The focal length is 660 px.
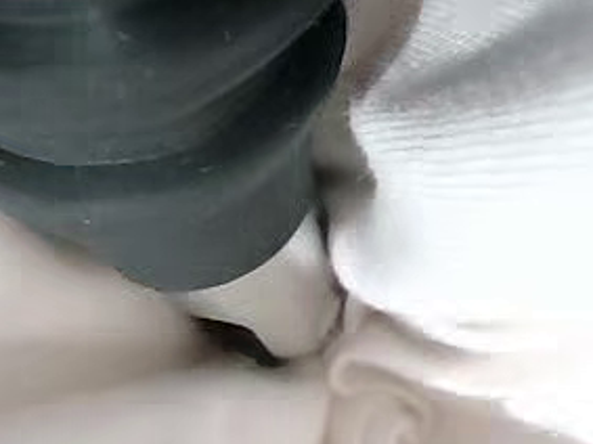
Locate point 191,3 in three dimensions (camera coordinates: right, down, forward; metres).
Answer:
(-0.007, -0.016, 0.052)

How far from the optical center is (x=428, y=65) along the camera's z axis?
6.8cm

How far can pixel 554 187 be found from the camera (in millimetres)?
67

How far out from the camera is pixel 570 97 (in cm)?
6.3

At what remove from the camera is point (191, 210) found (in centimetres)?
6.3

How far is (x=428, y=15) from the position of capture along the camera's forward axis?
0.068 m

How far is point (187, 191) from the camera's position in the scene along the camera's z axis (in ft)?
0.201

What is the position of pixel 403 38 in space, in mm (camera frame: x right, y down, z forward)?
(11, -19, 69)

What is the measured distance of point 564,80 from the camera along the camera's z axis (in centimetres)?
6.3

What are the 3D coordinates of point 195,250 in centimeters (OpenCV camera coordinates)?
(-1.0, 0.3, 6.9)

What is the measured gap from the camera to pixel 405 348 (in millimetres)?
99

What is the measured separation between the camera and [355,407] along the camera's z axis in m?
0.104
